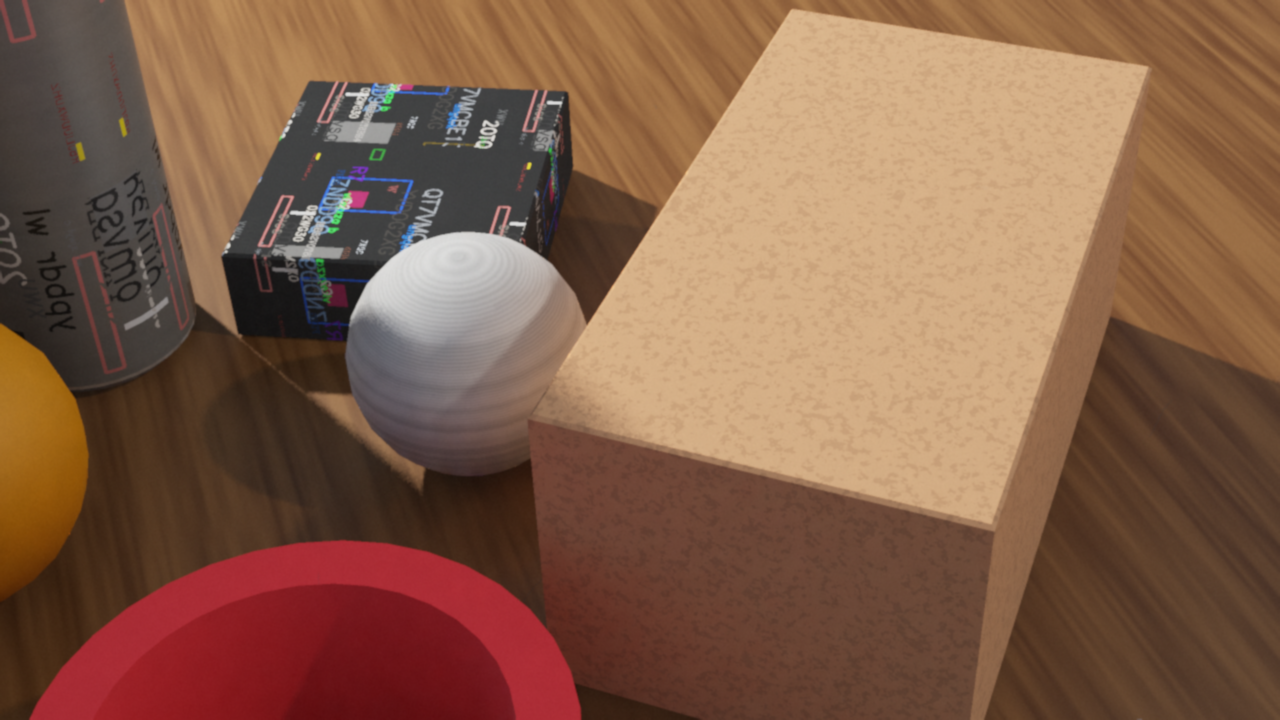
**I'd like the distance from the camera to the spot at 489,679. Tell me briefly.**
344 mm from the camera.

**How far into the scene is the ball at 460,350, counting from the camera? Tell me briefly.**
405 mm.

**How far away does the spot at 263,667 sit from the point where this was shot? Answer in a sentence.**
The spot at 263,667 sits about 362 mm away.

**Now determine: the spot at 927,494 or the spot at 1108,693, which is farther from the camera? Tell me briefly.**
Looks like the spot at 1108,693.

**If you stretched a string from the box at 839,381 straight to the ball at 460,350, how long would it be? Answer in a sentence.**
That's roughly 94 mm.

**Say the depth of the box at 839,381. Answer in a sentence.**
It's 351 mm away.

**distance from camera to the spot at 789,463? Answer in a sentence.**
It's about 334 mm away.

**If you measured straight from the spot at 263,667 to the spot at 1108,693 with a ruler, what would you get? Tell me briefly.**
Looks like 173 mm.

